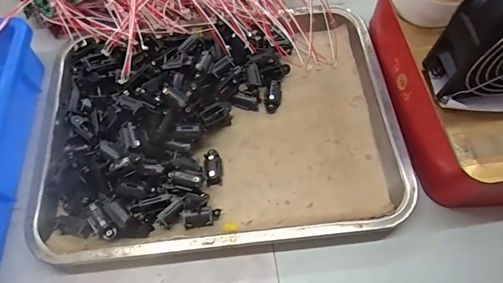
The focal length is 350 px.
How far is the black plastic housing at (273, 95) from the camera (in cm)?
37.0
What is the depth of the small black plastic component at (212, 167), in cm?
34.0
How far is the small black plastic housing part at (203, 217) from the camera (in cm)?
31.8
